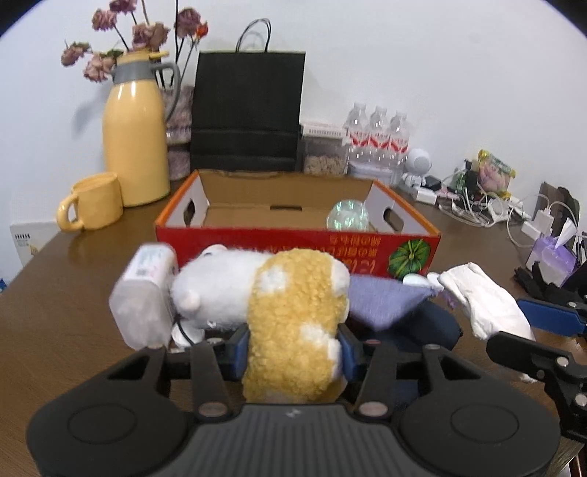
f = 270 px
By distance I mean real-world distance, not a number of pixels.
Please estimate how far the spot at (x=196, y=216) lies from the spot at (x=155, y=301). 23 cm
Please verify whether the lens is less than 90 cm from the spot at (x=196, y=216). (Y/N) Y
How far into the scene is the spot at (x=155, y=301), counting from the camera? 19 cm
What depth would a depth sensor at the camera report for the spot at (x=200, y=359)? 9 cm
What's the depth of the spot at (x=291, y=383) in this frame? 11 cm
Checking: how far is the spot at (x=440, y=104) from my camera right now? 64 cm
